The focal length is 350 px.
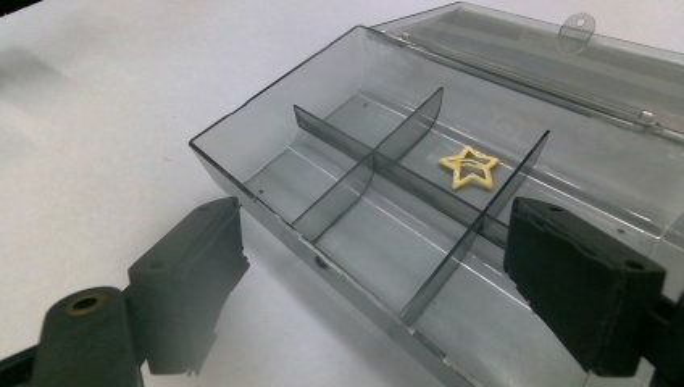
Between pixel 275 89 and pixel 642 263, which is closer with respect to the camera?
pixel 642 263

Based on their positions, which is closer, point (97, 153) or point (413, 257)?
point (413, 257)

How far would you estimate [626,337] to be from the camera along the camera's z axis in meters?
0.065

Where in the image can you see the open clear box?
(242, 121)

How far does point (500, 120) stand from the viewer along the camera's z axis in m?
0.182

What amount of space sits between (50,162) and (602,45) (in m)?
0.381

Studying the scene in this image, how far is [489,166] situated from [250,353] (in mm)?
145

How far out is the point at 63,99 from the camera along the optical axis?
28.5 centimetres

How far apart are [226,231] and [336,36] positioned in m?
0.244

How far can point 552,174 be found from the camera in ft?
0.569

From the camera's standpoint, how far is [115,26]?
1.160 feet

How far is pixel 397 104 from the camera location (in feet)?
0.727

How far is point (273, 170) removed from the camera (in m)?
0.204

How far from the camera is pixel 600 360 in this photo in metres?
0.067

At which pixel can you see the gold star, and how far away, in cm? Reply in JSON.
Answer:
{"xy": [468, 168], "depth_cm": 18.3}

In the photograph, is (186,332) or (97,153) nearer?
(186,332)

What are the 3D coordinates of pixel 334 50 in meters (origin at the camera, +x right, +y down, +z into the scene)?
(-0.004, -0.082, 0.201)

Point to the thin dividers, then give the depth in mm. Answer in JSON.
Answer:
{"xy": [355, 186], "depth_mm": 174}

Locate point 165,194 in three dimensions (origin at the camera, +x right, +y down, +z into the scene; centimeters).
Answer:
(-10.4, 0.1, 20.6)
